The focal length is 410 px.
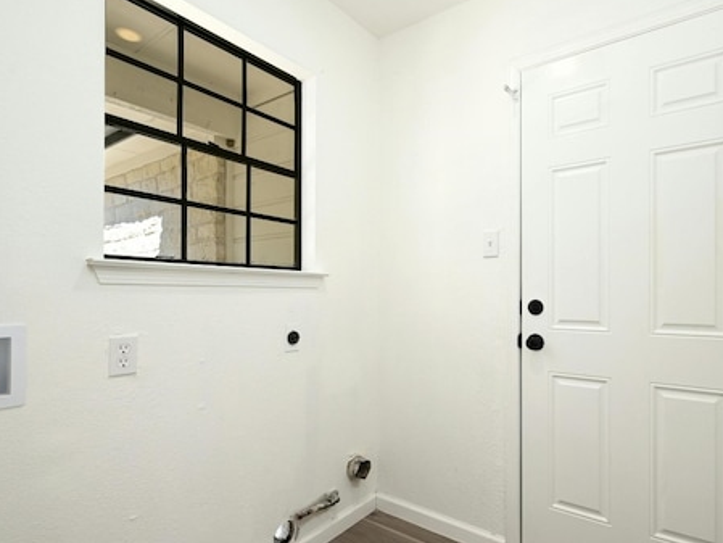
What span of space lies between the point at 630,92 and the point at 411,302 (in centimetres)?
132

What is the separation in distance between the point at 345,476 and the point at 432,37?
2.27 m

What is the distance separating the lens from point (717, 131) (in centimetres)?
126

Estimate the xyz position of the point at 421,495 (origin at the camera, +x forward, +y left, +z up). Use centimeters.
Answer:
(201, -32, -116)

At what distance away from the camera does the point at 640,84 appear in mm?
1437

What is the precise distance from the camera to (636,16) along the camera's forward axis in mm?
1465

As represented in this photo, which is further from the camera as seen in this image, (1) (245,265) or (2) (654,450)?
(1) (245,265)

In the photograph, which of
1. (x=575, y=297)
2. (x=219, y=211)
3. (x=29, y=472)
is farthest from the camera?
(x=219, y=211)

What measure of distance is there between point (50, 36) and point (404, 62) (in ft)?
4.95

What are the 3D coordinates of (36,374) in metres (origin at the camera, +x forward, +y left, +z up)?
(1.23, 0.87, -0.29)

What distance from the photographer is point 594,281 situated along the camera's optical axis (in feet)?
4.94

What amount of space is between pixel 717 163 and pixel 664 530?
1338mm

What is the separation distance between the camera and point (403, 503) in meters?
2.06

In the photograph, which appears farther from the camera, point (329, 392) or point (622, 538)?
point (329, 392)

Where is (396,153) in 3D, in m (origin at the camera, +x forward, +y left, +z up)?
(2.23, -0.21, 0.63)

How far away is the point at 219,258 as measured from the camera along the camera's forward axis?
79.1 inches

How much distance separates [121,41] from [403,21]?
1.31 metres

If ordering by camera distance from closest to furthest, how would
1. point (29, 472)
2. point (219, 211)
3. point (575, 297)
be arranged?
point (29, 472) → point (575, 297) → point (219, 211)

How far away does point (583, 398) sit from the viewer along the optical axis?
4.95 feet

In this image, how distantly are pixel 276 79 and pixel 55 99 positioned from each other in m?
0.96

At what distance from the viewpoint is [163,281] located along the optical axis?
1.48 m

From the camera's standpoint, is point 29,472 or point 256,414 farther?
point 256,414

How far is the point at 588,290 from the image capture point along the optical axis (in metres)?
1.52
